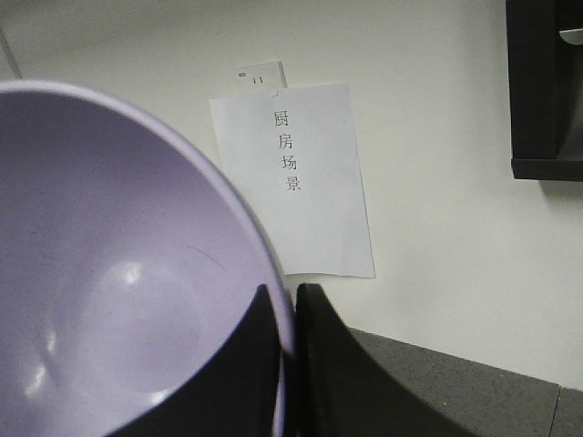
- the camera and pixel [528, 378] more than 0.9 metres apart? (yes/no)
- no
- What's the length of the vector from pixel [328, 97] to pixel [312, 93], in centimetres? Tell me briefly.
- The segment joining pixel [328, 97] and pixel [312, 93] has a length of 2.4 centimetres.
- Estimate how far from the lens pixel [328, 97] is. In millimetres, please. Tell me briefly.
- The depth of pixel [328, 97] is 600 millimetres.
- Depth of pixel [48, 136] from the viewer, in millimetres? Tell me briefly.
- Seen from the camera, pixel [48, 136] lies at a depth of 135 millimetres.
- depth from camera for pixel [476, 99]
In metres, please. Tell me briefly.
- The estimated depth of pixel [476, 99] from the camera is 0.496 metres.
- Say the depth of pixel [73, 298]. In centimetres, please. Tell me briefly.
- Pixel [73, 298] has a depth from the camera of 15.9 centimetres.
